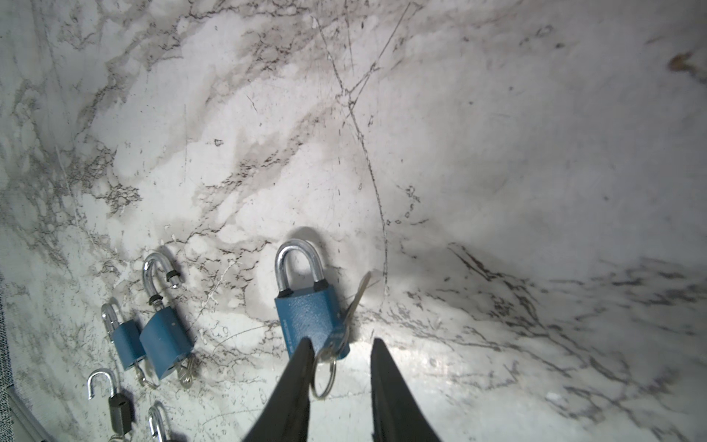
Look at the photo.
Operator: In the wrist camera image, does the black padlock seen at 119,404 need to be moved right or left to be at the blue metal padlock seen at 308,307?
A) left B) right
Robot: B)
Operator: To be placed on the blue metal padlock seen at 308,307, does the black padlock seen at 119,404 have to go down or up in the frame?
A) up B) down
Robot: A)
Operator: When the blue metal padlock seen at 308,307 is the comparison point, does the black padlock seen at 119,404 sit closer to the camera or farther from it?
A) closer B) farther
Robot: B)
